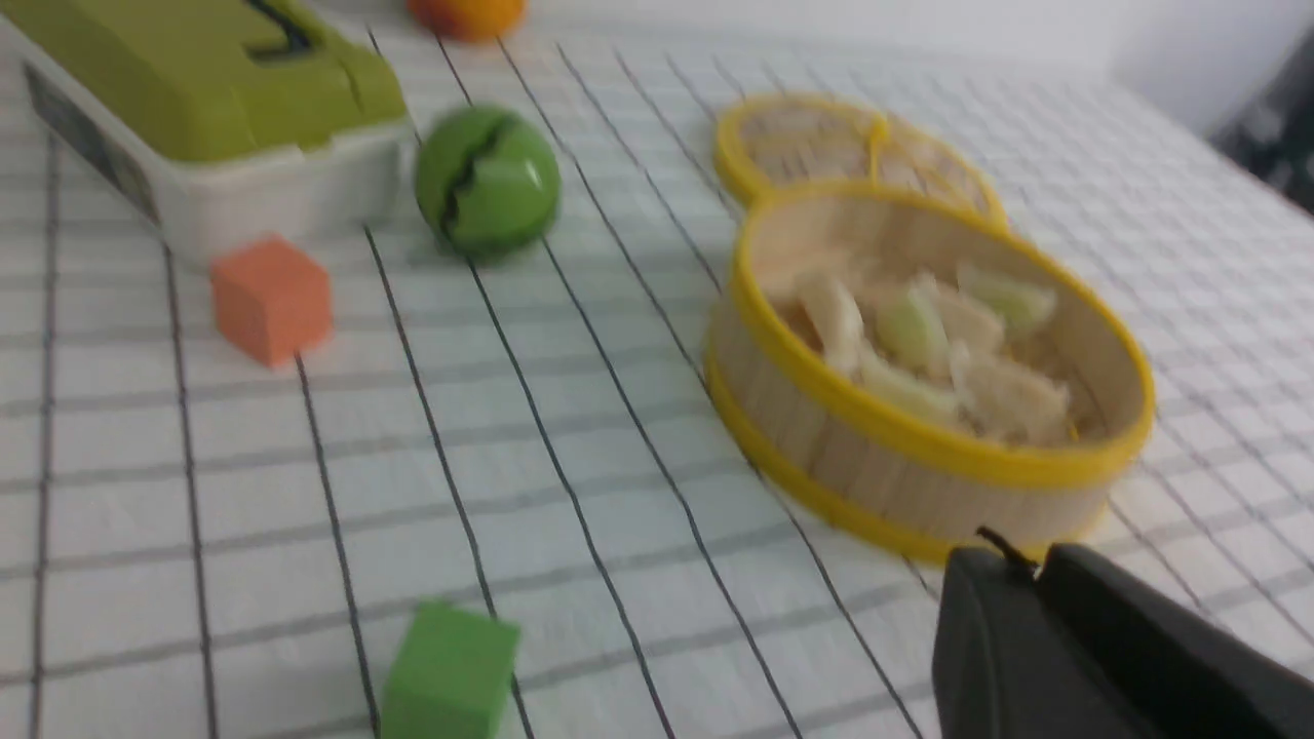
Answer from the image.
If I'm looking into the lens and want the pale green dumpling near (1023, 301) moved next to the green cube near (449, 678), do I move it to my left or right? -> Right.
Reading the image from its right edge, does the pale green dumpling come later than the green cube near (449, 678)? -> No.
In a depth map from this camera where larger values mean farther, would the green cube near (449, 678) have a smaller value than the pale green dumpling? -> Yes.
Does reaching the green cube near (449, 678) with the camera take a longer move than reaching the pale green dumpling? -> No.
